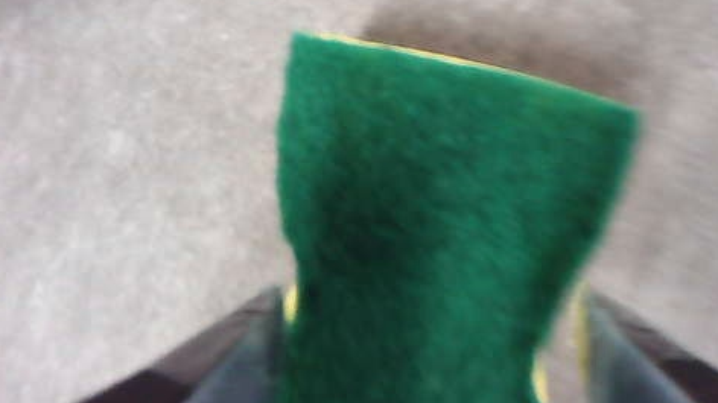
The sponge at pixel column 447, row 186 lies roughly 26 millimeters from the fingertips.
